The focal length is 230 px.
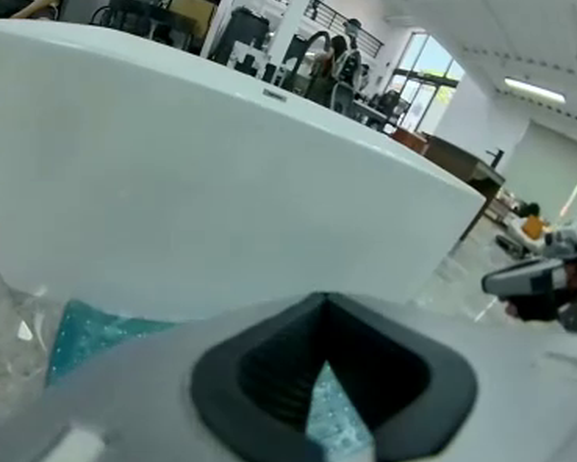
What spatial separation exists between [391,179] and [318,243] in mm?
223

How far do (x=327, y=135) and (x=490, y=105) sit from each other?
272.44 inches

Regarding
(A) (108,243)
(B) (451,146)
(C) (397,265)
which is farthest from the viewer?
(B) (451,146)

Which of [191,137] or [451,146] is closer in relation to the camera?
[191,137]

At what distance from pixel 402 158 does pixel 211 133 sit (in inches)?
15.71

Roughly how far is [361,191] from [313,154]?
0.502 feet

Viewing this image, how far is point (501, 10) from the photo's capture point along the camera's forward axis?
1.498 m

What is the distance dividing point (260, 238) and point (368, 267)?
1.165ft

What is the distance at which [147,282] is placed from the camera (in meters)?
0.478

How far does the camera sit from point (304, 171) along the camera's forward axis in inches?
16.38

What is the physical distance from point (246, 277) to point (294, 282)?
0.129 m

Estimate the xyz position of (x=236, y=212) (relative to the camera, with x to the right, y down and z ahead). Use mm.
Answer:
(-95, -33, 432)

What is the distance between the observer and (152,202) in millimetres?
375

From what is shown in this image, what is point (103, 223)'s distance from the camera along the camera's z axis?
37.3 centimetres

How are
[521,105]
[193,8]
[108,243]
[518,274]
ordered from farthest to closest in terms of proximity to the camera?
1. [521,105]
2. [193,8]
3. [108,243]
4. [518,274]

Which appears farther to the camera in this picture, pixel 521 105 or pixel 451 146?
pixel 521 105

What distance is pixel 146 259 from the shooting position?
0.442m

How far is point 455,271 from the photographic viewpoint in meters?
1.454

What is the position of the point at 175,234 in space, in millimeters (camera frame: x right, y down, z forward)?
(-207, 11, 425)

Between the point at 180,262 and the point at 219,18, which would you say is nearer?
the point at 180,262

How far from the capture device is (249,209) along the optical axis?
43.4cm

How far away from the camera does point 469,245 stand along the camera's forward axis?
210.0 centimetres

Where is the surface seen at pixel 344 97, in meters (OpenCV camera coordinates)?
(0.664, -1.581, 2.466)
